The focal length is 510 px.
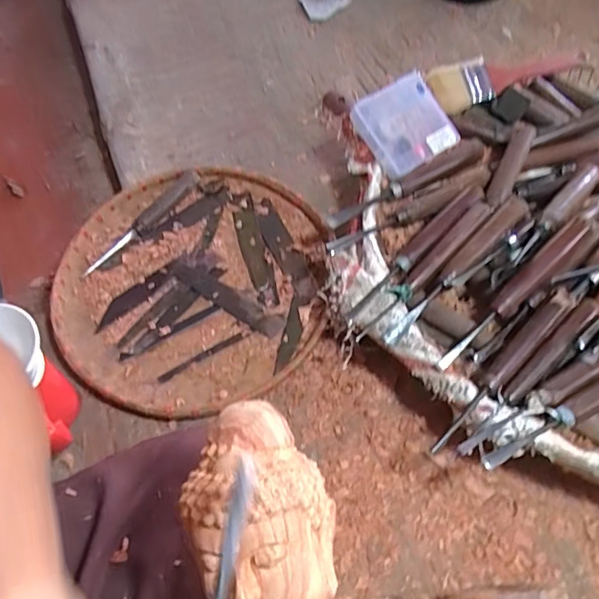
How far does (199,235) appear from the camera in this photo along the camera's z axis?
23.28 inches

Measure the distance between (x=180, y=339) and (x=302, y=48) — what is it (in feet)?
1.647

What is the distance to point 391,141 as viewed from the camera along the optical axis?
0.533 m

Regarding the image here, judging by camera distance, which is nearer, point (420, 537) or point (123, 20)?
point (420, 537)

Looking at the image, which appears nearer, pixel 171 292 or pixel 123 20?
pixel 171 292

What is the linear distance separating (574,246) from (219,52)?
60.5cm

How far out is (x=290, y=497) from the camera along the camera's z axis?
0.690 ft

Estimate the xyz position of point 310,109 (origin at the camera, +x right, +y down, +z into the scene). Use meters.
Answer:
(0.015, -0.260, 0.692)

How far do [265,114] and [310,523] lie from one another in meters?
0.603

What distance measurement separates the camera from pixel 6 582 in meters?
0.143

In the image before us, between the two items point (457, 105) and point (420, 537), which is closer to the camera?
point (420, 537)

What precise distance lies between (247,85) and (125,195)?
258 mm

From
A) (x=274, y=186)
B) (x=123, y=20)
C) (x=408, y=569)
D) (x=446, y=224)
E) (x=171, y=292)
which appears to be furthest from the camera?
(x=123, y=20)

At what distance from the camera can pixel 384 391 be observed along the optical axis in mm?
472

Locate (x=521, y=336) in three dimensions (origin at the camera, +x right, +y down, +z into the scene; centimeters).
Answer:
(17.8, 3.0, 40.6)

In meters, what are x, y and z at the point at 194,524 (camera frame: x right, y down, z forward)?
(-0.043, 0.092, 0.209)

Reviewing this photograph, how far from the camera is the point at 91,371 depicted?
493mm

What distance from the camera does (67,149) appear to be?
76.7cm

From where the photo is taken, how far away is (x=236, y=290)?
54.7cm

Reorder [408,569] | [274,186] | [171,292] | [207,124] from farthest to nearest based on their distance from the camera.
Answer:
[207,124]
[274,186]
[171,292]
[408,569]

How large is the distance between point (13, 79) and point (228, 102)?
0.467m

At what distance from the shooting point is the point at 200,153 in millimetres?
673

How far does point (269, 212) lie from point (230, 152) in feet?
0.404
